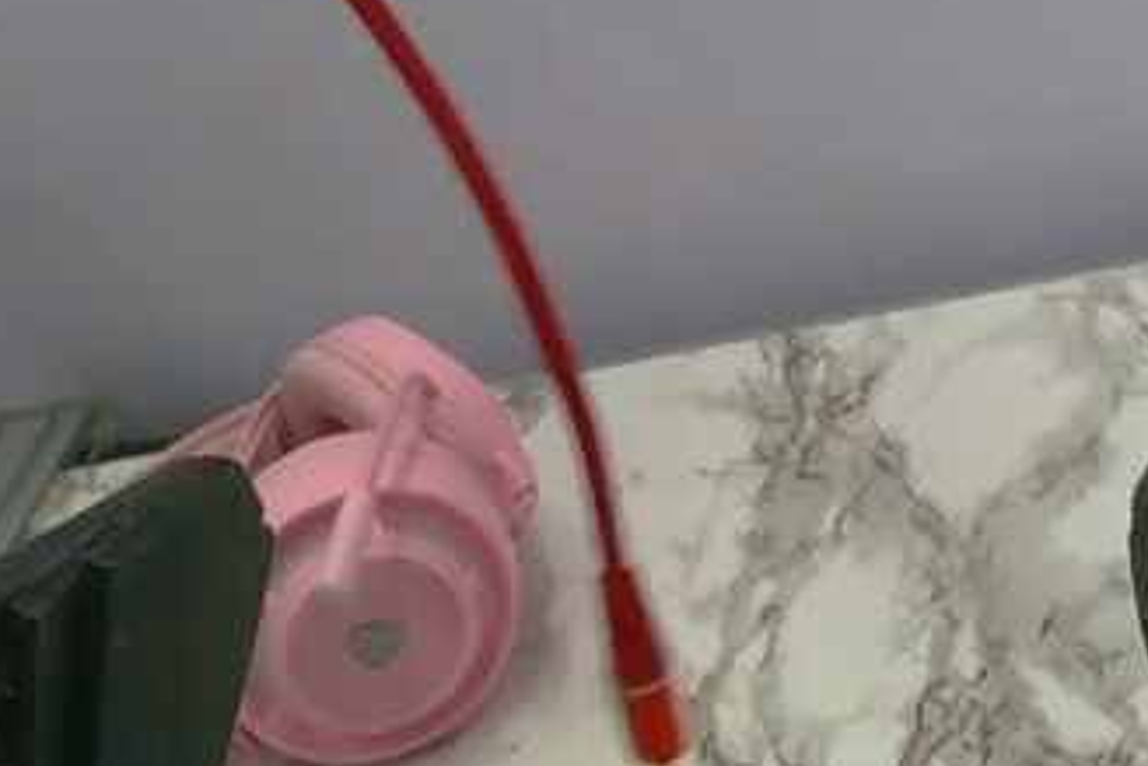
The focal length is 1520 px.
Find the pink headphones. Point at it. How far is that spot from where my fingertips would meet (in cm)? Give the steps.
Where the fingertips would meet: at (689, 485), depth ≈ 14.9 cm
Pink headphones: at (379, 449), depth ≈ 44.9 cm
Ahead = object depth - fingertip depth = 44.9 - 14.9 = 30.0 cm
Right of the fingertips ≈ -10.2 cm
Down from the fingertips ≈ 2.8 cm
Straight-line distance = sqrt(ahead^2 + right^2 + down^2) = sqrt(30.0^2 + (-10.2)^2 + 2.8^2) = 31.8 cm
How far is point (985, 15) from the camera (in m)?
0.662
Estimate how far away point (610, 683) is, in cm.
51.1
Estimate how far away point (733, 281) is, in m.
0.721
